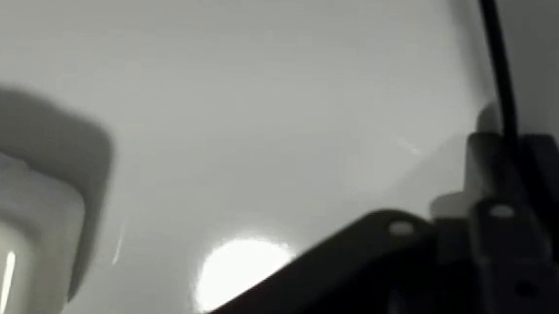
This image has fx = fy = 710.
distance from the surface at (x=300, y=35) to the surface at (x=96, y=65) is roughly 5.6 centimeters
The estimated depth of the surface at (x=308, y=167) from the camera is 19.1 centimeters.
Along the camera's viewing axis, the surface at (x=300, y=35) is 17.9 centimeters out.
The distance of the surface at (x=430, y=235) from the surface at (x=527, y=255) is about 1.8 centimeters.
